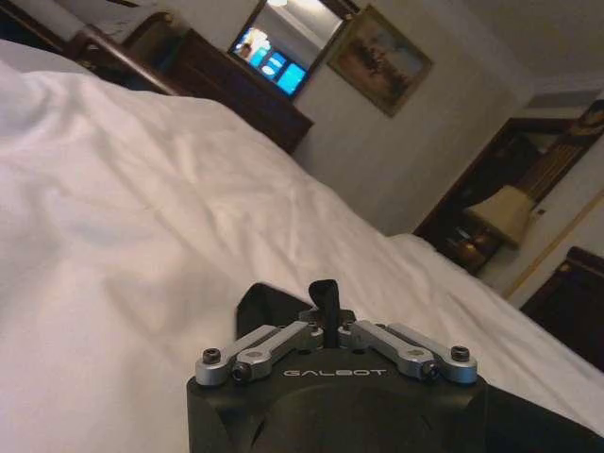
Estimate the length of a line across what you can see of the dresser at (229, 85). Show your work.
Physical size ≈ 115.1 cm
Edge pixels: (174, 51), (305, 133)
Size in the image = √((305 - 174)² + (133 - 51)²) = 155 px
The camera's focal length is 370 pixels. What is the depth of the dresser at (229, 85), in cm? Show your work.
Depth = focal length · physical size / size in the image = 370 · 115.1 / 155 = 274.8 cm
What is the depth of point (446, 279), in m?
1.312
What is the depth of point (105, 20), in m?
2.959
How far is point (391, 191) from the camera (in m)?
3.745
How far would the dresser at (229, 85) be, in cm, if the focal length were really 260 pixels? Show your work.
Depth = focal length · physical size / size in the image = 260 · 115.1 / 155 = 193.1 cm
